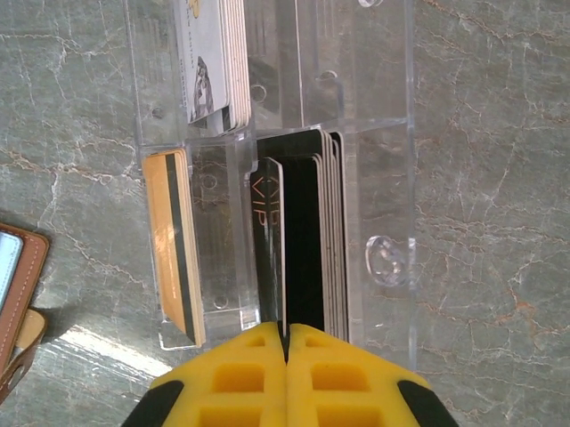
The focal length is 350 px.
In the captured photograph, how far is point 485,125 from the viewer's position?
216 millimetres

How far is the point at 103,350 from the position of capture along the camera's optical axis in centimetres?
19.6

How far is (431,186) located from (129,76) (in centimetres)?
18.3

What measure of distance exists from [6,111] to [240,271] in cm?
14.3

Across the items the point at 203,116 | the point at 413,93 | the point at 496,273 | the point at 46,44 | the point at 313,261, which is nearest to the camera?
the point at 313,261

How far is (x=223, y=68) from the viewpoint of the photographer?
112 millimetres

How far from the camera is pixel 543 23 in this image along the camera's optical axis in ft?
0.70

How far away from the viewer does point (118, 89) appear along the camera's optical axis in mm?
179

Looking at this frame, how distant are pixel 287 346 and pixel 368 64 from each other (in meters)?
0.17

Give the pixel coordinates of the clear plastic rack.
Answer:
[375,179]

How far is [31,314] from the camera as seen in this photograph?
7.27 inches

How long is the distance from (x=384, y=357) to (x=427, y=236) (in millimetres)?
84

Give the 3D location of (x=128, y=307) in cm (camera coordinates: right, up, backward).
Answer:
(-9.0, -5.4, -19.5)

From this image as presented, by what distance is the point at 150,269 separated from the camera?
0.19 meters

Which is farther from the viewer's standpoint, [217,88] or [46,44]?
[46,44]

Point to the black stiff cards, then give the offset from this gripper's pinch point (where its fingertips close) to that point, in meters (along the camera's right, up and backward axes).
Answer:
(302, 231), offset (0.004, 0.029, -0.011)

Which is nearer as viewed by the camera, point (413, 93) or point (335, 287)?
point (335, 287)

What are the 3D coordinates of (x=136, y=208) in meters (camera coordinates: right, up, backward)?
(-0.082, 0.001, -0.188)

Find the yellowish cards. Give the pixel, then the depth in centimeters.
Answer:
(174, 258), 15.1 centimeters

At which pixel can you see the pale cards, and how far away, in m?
(217, 62), 0.115 m

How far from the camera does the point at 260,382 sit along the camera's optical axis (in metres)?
0.07
